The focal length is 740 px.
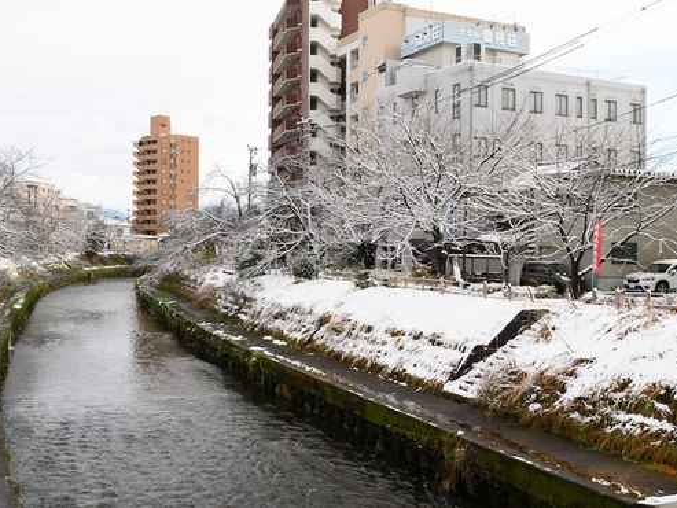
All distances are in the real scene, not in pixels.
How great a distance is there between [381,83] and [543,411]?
3027cm

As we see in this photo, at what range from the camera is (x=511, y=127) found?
26634mm

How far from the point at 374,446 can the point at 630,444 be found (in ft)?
13.9

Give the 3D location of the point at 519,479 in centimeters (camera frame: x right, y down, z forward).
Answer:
(208, 259, 860)

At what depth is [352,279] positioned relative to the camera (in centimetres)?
2309

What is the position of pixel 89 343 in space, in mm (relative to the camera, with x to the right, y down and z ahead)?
(-8360, 3023, 24828)

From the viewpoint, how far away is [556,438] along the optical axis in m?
9.73

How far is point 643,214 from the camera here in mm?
23730

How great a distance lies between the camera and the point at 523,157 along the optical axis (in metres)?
23.8

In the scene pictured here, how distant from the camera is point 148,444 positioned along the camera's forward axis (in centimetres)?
1212

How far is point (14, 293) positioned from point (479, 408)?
30123 mm

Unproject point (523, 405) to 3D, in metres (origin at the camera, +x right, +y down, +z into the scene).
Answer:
(2.65, 2.17, 10.71)

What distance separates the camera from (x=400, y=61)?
131 feet

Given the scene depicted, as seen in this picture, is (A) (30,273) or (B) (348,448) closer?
(B) (348,448)

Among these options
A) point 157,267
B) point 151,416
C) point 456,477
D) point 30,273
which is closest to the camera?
point 456,477

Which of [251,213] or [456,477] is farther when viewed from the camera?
[251,213]

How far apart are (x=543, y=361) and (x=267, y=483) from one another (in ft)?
14.8

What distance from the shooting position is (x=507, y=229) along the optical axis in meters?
24.1

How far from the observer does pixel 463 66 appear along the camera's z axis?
3493 cm

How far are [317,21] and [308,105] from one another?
631cm

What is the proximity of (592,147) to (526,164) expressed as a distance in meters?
2.62

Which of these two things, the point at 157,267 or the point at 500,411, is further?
the point at 157,267

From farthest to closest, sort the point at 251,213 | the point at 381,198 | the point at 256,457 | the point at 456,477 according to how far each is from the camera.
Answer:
the point at 251,213, the point at 381,198, the point at 256,457, the point at 456,477
